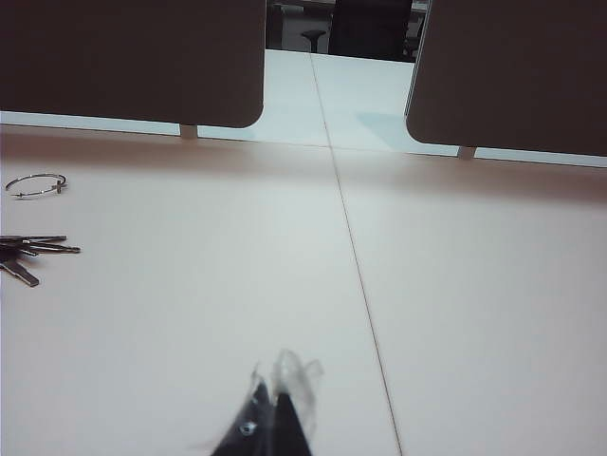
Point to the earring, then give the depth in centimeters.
x=60, y=187, 45.5 centimetres

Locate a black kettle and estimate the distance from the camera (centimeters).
not in this picture

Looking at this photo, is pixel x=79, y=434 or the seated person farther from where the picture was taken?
not in frame

